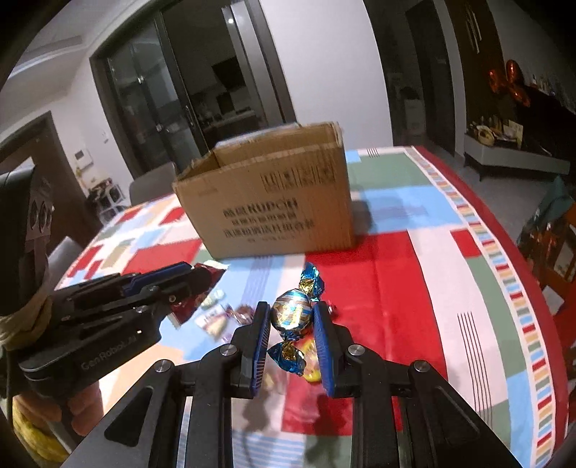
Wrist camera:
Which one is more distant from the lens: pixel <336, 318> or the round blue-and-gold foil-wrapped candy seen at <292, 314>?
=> pixel <336, 318>
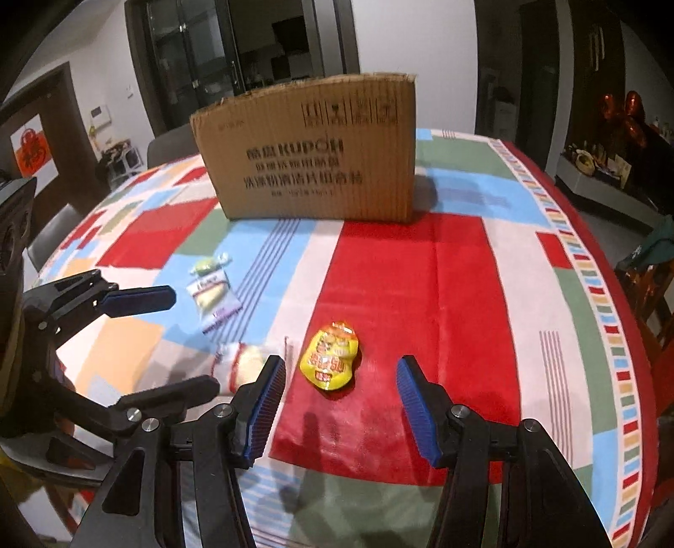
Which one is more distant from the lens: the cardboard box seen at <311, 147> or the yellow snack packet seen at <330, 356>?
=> cardboard box
